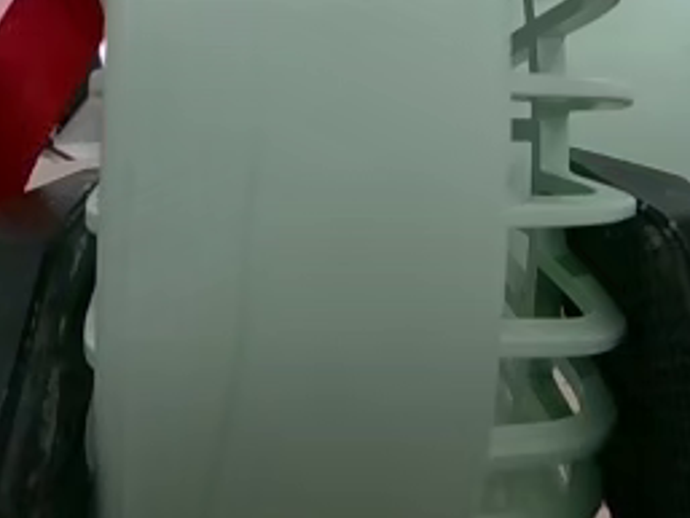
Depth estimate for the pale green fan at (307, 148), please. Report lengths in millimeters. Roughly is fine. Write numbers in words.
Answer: sixty-two millimetres
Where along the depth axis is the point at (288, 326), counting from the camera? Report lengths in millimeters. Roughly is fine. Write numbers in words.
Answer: sixty-two millimetres
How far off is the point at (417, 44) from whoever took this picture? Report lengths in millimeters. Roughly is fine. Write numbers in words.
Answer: sixty-three millimetres
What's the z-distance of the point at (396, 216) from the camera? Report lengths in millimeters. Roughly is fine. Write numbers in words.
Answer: sixty-two millimetres
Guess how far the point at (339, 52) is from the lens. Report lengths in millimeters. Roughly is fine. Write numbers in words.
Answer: sixty-two millimetres
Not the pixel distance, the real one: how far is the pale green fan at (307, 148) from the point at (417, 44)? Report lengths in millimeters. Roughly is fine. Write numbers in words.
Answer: nine millimetres
